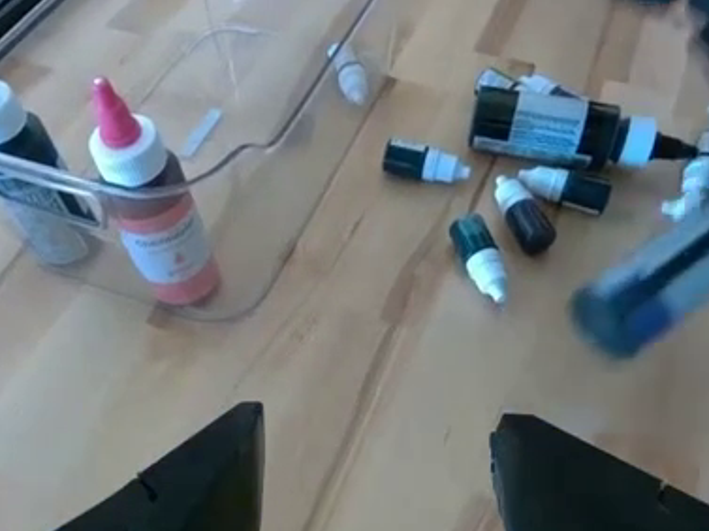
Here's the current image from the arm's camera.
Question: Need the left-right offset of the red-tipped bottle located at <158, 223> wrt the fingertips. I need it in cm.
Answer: Maybe 8.2 cm left.

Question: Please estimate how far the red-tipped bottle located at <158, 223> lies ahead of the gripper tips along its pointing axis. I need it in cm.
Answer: Estimated 15.8 cm.

